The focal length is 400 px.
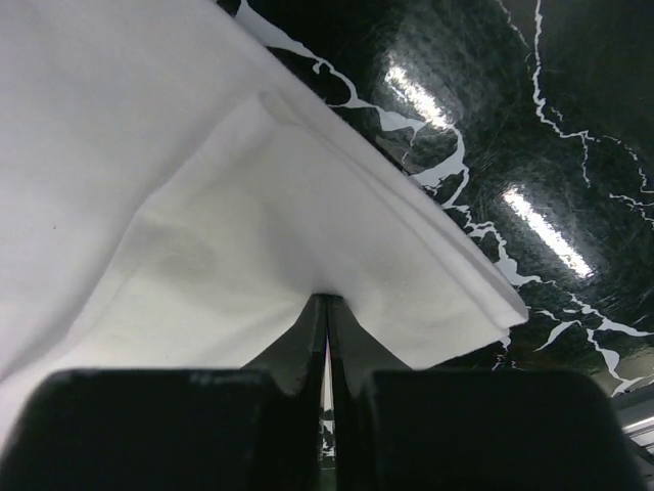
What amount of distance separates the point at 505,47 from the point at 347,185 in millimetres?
52

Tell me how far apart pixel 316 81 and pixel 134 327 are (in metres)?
0.113

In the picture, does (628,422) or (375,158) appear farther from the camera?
(628,422)

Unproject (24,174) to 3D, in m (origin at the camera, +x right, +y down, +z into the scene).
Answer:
(-0.086, -0.021, 0.110)

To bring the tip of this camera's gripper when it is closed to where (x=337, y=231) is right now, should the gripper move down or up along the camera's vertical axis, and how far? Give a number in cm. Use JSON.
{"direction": "up", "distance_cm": 2.5}

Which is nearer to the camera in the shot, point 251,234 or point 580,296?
point 251,234

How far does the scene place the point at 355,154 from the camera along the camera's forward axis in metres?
0.111

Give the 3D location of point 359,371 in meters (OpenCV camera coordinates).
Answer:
(0.005, 0.024, 0.078)

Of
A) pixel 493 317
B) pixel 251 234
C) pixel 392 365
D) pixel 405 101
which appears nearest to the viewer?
pixel 392 365

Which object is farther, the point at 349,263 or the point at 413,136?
the point at 349,263

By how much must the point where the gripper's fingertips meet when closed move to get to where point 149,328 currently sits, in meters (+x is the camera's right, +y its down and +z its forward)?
(-0.067, 0.011, 0.002)

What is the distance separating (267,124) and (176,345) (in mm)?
100

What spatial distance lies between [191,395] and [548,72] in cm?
10.9

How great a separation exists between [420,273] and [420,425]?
10.9 cm

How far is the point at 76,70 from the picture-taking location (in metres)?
0.094

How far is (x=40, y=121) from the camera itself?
0.101m

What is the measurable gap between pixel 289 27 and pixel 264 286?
0.082m

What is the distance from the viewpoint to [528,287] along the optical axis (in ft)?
0.501

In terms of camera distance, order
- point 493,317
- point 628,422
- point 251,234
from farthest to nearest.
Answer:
point 628,422, point 493,317, point 251,234

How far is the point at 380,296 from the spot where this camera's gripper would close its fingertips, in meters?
0.020

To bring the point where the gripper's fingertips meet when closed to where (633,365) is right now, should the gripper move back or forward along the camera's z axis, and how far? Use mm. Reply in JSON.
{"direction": "forward", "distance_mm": 45}

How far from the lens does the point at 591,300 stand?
16.0 cm

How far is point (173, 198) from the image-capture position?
11.6cm

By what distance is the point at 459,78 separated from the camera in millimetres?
100

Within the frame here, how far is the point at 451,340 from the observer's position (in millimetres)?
161

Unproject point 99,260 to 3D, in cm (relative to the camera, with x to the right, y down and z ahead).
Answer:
(-7.5, 0.3, 12.8)

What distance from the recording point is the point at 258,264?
0.438ft
